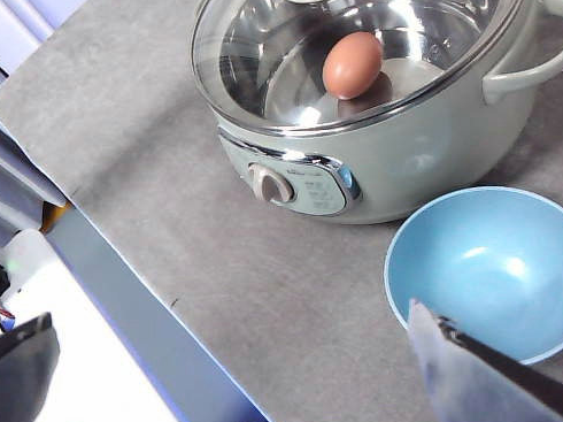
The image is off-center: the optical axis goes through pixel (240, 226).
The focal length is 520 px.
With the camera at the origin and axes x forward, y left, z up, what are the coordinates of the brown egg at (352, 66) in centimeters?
(40.4, -8.7, 12.5)
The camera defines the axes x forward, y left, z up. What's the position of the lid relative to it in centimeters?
(42.2, -15.9, 17.6)
